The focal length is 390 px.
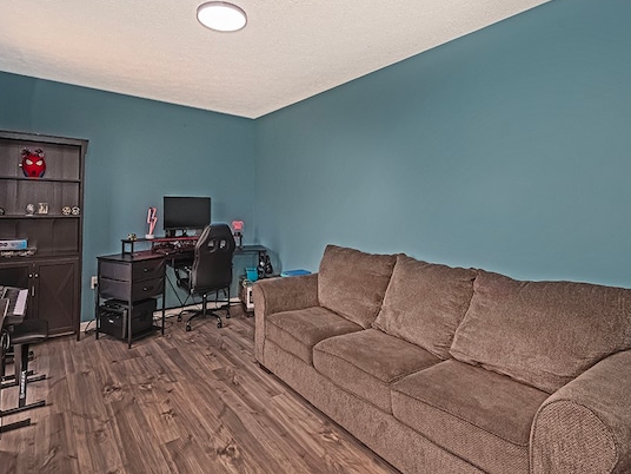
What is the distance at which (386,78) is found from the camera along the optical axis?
3238mm

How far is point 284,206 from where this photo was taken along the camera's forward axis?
4617 mm

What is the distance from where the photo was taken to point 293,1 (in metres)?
2.27

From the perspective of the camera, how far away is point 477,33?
8.45 feet

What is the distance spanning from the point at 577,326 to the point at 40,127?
4477 millimetres

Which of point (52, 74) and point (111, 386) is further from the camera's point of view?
point (52, 74)

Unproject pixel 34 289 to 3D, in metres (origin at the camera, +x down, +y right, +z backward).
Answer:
(0.46, -2.48, -3.39)

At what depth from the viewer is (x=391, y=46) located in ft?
9.40

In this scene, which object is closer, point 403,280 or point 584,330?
point 584,330

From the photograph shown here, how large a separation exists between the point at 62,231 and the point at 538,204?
4026mm

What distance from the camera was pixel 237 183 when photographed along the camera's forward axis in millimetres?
5064

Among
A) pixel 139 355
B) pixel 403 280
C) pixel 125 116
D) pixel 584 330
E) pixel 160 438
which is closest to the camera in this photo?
pixel 584 330

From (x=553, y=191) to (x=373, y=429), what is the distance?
1.63 meters

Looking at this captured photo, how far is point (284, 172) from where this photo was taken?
461cm

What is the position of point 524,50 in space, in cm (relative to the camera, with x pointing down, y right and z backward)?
(-109, 122, -233)

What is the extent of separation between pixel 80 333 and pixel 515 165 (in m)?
4.00

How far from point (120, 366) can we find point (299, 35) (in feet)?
9.33

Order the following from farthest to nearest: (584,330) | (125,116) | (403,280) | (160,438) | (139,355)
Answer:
(125,116) > (139,355) > (403,280) > (160,438) > (584,330)

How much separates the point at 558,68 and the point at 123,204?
398 centimetres

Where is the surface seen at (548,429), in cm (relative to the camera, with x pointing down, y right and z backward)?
(65, 79, -130)

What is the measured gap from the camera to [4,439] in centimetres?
207

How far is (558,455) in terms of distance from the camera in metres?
1.27
